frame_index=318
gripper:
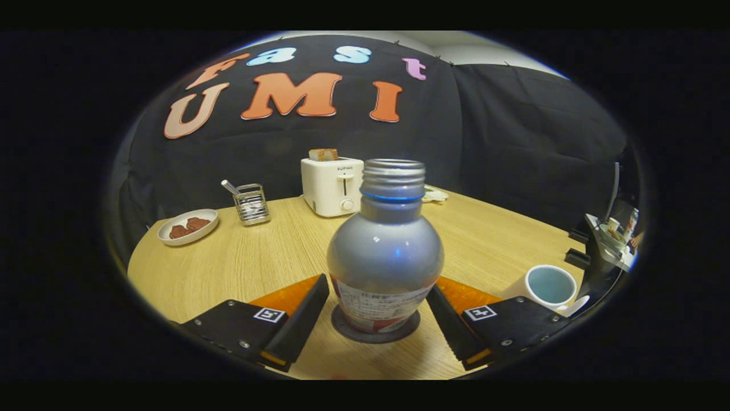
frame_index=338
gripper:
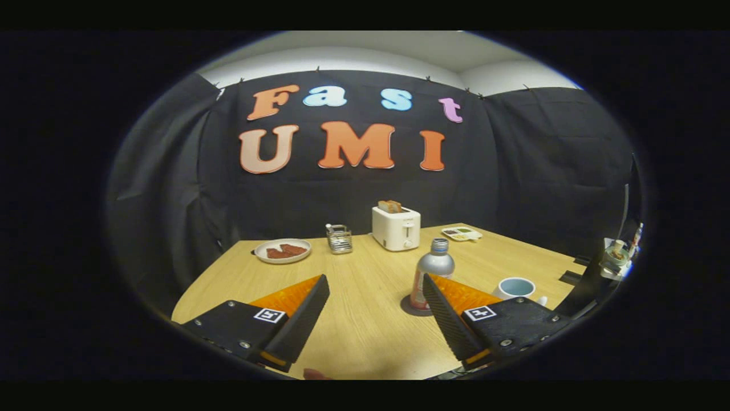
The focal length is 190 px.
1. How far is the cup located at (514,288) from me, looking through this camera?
Roughly 247 mm
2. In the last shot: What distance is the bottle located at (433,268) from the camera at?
Roughly 271 mm
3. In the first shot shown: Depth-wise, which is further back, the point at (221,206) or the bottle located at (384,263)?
The point at (221,206)
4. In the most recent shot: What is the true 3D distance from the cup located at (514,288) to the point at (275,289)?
Roughly 535 mm
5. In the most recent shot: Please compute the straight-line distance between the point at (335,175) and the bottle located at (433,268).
Roughly 641 mm
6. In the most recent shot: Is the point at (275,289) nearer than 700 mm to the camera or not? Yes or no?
Yes
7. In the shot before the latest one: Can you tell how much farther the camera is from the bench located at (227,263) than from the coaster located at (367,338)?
Roughly 103 mm
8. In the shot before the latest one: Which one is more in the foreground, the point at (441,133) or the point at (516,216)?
The point at (516,216)
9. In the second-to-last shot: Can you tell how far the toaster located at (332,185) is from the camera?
Roughly 415 mm
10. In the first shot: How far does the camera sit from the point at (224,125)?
Roughly 408 mm
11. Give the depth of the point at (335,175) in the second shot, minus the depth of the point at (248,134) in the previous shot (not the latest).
317 mm
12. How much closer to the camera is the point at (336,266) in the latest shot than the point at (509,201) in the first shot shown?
127 mm
